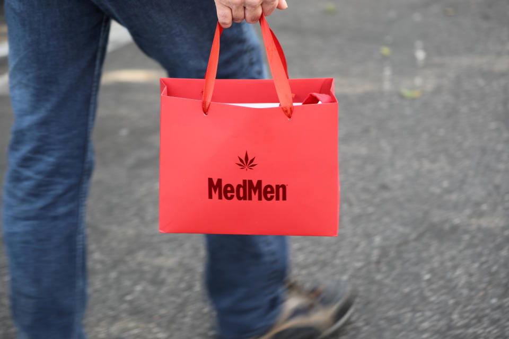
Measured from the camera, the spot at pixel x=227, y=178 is 125.0 cm away.
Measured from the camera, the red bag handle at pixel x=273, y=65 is 123.8 cm away.
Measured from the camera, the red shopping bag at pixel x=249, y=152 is 123.6 cm away.
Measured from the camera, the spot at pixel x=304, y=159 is 124.0 cm away.
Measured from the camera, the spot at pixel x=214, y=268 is 148.5 cm away.
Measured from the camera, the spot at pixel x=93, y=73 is 134.4 cm away.
